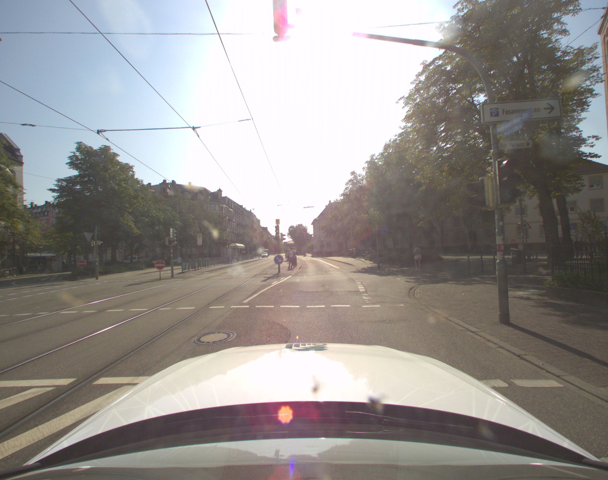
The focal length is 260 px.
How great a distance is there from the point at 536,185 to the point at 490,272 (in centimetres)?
538

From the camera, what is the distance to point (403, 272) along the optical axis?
15181mm

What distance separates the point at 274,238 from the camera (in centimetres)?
1791

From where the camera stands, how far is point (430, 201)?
21.6 m

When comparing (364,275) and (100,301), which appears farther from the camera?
(364,275)

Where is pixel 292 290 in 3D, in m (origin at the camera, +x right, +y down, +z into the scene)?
(-0.45, 1.93, 9.86)

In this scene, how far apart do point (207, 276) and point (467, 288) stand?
15.2 meters

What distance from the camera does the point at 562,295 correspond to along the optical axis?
237 inches

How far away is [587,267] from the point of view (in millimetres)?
6768

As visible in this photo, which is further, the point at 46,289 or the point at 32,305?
the point at 46,289

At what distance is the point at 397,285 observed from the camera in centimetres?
1051

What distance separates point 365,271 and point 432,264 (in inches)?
276

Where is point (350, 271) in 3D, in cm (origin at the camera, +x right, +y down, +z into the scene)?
(333, 223, 1834)

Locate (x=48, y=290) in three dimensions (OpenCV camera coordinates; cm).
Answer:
(-1390, 273, 1378)

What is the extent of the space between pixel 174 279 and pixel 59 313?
31.5ft

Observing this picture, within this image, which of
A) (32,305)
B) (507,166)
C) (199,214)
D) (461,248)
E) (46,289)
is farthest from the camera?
(199,214)

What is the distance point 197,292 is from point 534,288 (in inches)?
443

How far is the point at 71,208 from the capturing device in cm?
2512

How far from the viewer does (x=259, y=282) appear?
12838 mm

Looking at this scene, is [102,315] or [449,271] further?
[449,271]

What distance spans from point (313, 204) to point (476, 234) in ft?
97.4

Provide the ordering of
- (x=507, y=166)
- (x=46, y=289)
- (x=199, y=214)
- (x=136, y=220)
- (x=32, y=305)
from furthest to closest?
(x=199, y=214) > (x=136, y=220) > (x=46, y=289) > (x=32, y=305) > (x=507, y=166)

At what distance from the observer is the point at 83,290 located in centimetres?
1270
